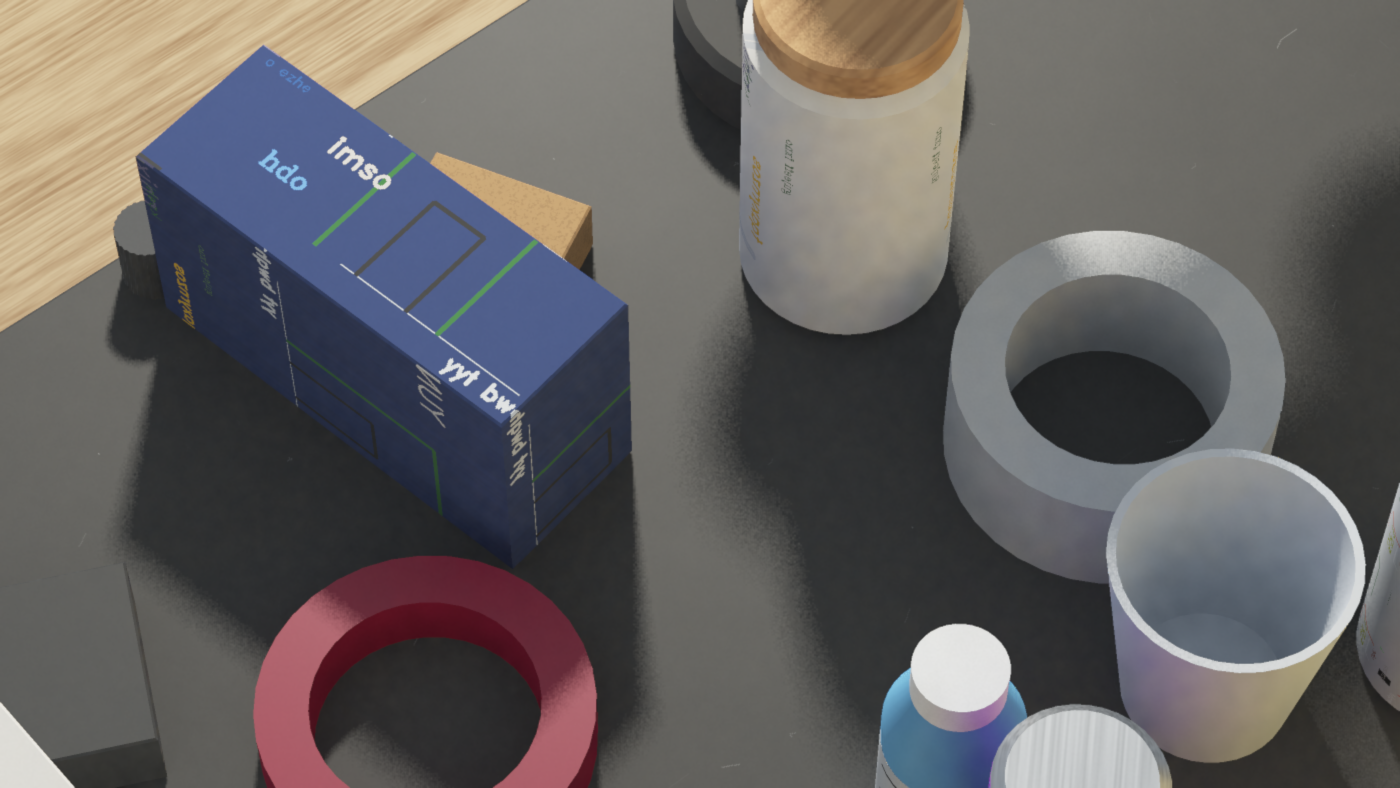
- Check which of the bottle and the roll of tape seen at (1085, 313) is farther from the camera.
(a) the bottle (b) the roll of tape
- (b)
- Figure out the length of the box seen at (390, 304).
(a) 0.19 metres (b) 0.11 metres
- (a)
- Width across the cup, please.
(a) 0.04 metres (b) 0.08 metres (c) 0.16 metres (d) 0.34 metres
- (b)
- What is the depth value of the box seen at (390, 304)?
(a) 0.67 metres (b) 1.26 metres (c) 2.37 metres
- (b)
